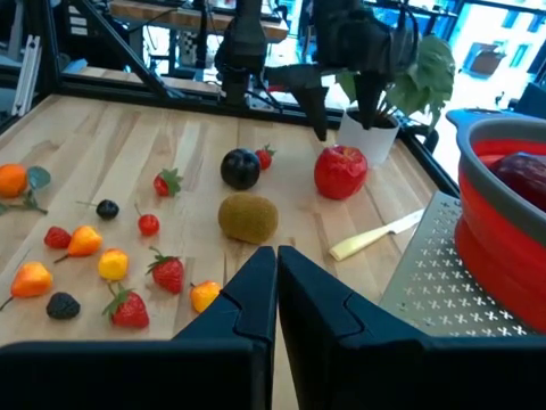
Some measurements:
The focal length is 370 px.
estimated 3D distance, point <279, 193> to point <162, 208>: 174 millimetres.
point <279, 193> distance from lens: 552 millimetres.
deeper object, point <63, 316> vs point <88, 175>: Point <88, 175>.
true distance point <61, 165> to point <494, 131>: 518 millimetres.
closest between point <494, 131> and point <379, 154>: Point <494, 131>.
